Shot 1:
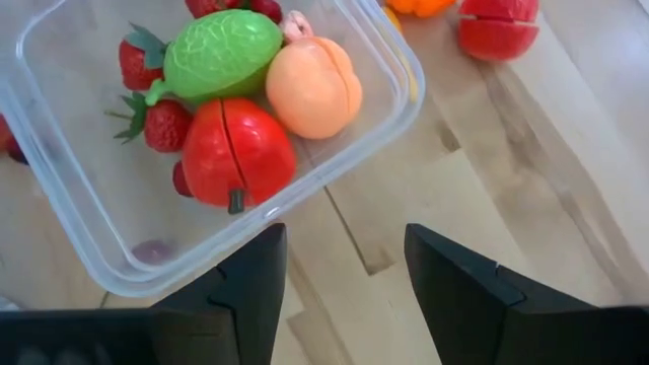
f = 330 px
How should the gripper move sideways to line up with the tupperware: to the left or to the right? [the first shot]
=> Left.
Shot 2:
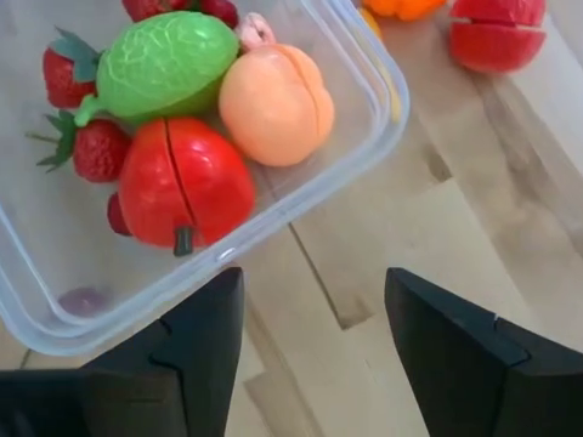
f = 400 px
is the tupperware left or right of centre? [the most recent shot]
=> Left.
